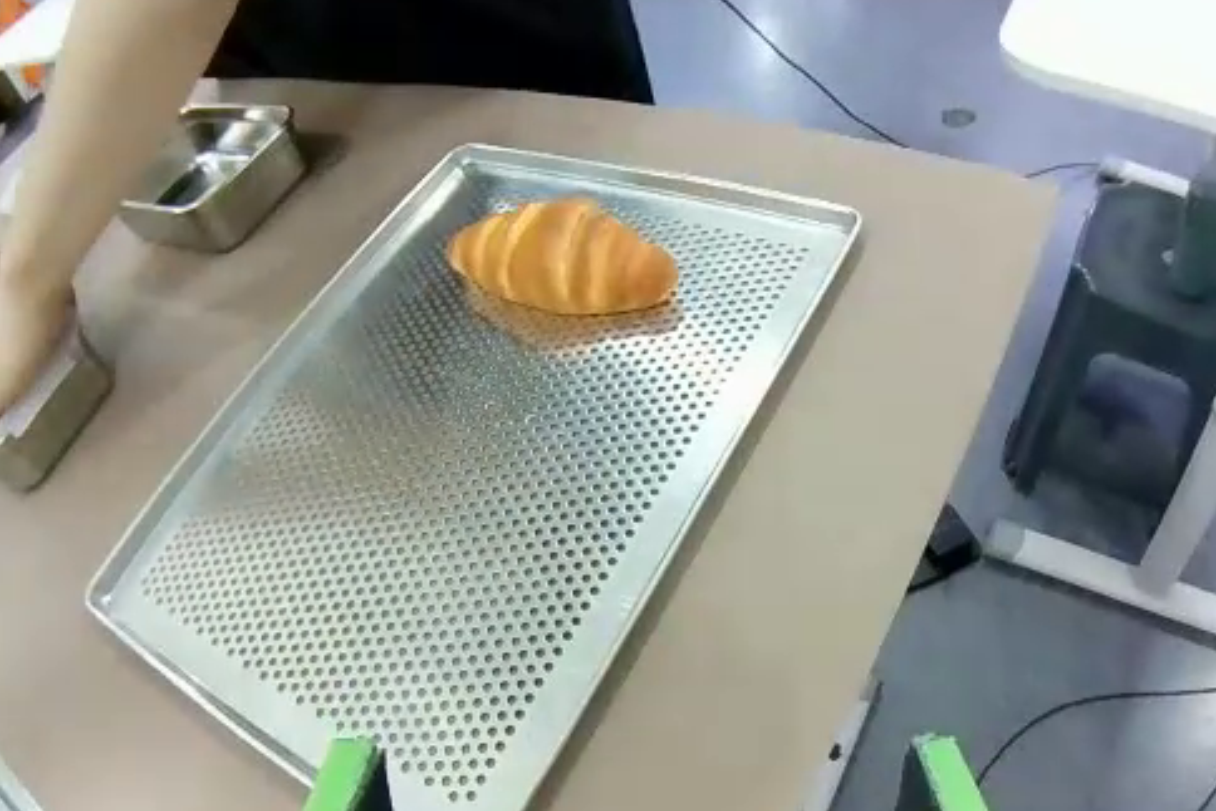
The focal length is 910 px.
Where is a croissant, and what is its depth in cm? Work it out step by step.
Location: (564, 257)
Opposite edges: (562, 199), (562, 312)
Size in the image = 312 − 199 = 113 px
Real size ≈ 6.4 cm
Depth = focal length × real size / size in the image = 910 × 6.4 / 113 = 51.5 cm
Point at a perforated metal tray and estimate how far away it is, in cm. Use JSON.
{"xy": [413, 541], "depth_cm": 44.5}
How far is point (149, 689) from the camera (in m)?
0.432
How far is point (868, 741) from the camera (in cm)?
121.3
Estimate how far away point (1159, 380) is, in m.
1.396
